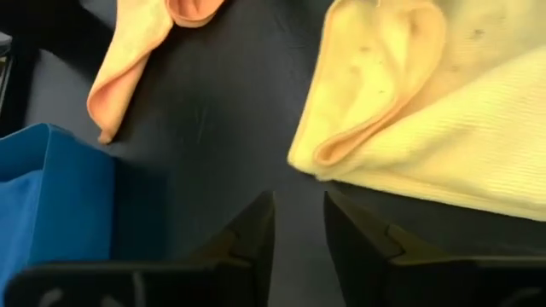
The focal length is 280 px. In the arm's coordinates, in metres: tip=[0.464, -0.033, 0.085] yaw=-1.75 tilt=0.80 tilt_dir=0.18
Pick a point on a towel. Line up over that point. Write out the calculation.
Towel: at (421, 128)
Going straight down, the gripper lands at: (335, 231)
Offset right in the picture: about 0.057 m
Offset up in the picture: about 0.048 m
Picture right, in the arm's axes = (cos(yaw), sin(yaw)) = (cos(-1.75), sin(-1.75)) = (-0.178, -0.984)
Picture up, in the arm's axes = (-sin(yaw), cos(yaw)) = (0.984, -0.178)
Move = offset right * picture right + offset up * picture up = 0.057 * (-0.178, -0.984) + 0.048 * (0.984, -0.178) = (0.037, -0.065) m
Target = tip + move = (0.464, -0.033) + (0.037, -0.065) = (0.501, -0.098) m
Distance to move = sqrt(0.037^2 + (-0.065)^2) = 0.075 m
Already lined up (within 0.02 m)? 0.075 >= 0.02, so no
